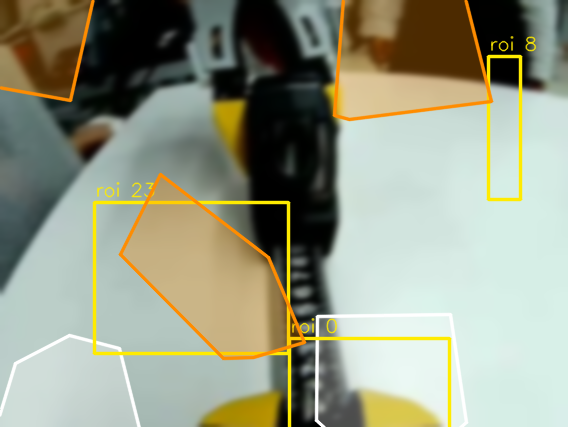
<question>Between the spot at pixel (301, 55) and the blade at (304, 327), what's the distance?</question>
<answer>About 0.187 meters</answer>
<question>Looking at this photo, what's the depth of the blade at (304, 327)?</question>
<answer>About 0.134 meters</answer>
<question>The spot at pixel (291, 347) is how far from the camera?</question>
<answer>About 0.127 meters</answer>
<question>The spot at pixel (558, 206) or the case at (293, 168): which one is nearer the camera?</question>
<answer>The case at (293, 168)</answer>
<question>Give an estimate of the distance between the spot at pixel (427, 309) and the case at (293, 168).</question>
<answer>About 0.104 meters</answer>
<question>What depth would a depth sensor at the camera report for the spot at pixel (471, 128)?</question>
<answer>About 0.361 meters</answer>
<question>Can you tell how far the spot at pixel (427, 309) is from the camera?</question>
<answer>About 0.167 meters</answer>
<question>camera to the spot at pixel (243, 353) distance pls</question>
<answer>About 0.156 meters</answer>
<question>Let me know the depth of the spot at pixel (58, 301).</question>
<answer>About 0.183 meters</answer>
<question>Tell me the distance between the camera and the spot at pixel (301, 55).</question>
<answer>About 0.232 meters</answer>
